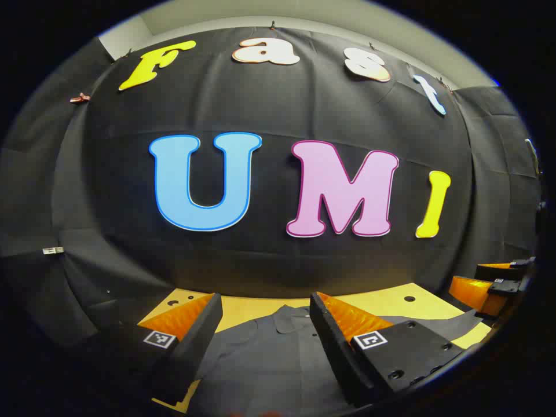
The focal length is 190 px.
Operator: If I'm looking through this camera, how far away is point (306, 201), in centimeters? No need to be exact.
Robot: Measured from the camera, point (306, 201) is 52 cm away.
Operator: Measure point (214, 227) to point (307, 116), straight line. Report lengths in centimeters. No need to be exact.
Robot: The vector from point (214, 227) to point (307, 116) has a length of 46 cm.
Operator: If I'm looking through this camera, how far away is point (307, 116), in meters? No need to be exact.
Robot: The range from the camera to point (307, 116) is 0.49 m.
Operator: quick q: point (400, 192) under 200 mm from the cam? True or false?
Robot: false
